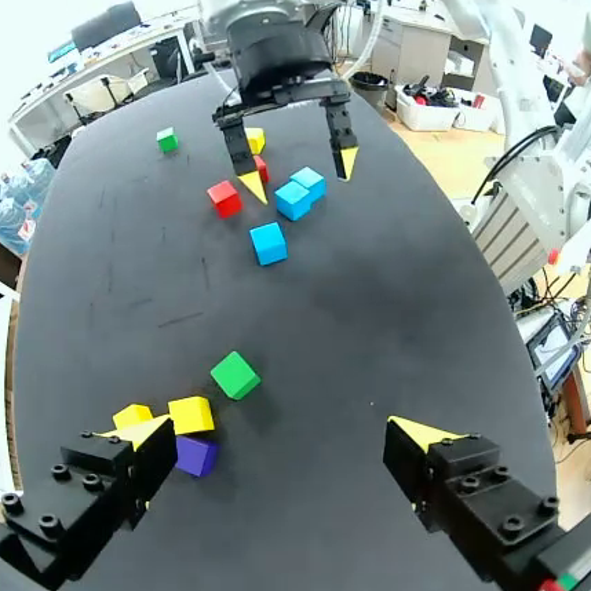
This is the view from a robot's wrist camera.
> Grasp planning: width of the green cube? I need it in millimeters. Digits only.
36
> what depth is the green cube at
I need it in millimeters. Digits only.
246
